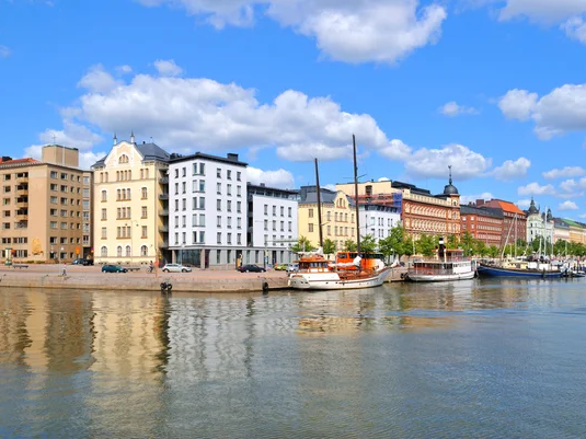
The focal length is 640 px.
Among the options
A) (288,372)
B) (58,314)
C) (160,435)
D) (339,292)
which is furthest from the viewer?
(339,292)

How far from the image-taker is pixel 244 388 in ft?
77.0

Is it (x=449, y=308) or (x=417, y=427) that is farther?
(x=449, y=308)

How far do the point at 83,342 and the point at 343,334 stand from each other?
1450cm

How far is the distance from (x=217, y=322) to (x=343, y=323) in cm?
849

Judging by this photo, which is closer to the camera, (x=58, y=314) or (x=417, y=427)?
(x=417, y=427)

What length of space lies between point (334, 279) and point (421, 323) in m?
34.1

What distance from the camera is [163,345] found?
109 ft

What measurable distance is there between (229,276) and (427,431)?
62376mm

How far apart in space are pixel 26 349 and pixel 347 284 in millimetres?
51353

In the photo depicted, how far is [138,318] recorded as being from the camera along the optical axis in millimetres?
46011

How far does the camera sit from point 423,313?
50.6 meters

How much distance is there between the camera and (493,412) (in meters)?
20.5

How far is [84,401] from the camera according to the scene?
2153 cm

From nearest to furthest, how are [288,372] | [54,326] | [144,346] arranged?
1. [288,372]
2. [144,346]
3. [54,326]

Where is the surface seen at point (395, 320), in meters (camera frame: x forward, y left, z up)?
(45.34, -7.30, -7.15)

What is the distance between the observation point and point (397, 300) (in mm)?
64153

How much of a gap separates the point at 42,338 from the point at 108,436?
772 inches

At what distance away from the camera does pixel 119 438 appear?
1783cm

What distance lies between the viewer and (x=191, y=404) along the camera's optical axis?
21.3m

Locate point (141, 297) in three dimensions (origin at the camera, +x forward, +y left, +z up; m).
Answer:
(65.77, 15.48, -7.98)

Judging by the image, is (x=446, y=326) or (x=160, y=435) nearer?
(x=160, y=435)

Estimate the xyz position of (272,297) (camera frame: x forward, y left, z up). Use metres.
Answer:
(65.65, 2.13, -7.98)
